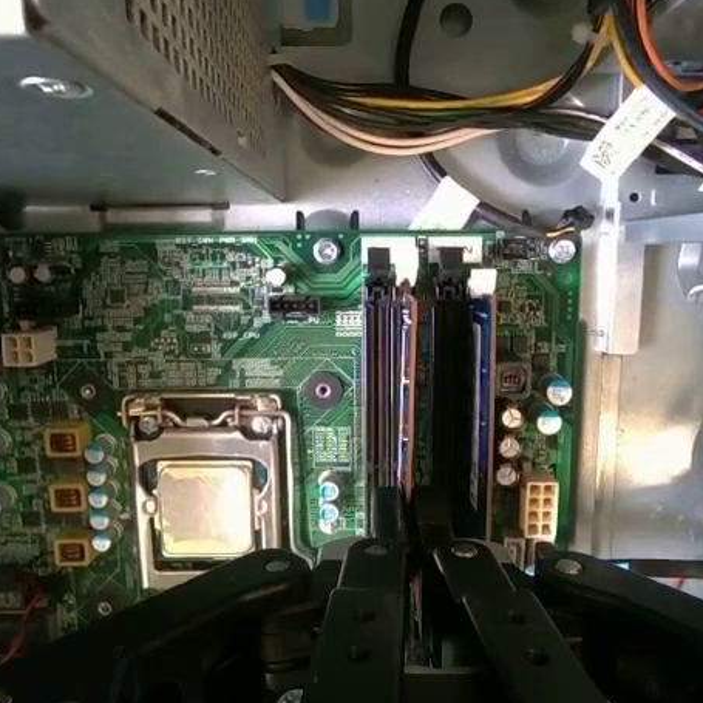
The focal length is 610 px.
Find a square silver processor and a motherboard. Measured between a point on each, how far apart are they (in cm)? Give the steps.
Square silver processor: pixel (207, 515), depth ~ 19.5 cm
Motherboard: pixel (107, 414), depth ~ 19.5 cm
Difference in the image plane ~ 4.6 cm
Depth difference = 19.5 - 19.5 = 0.0 cm
Total distance = sqrt(difference in the image plane**2 + depth difference**2) = sqrt(4.6**2 + 0.0**2) = 4.6 cm
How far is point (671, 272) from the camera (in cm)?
20.6
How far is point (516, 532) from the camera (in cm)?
19.2
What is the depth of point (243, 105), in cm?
12.5
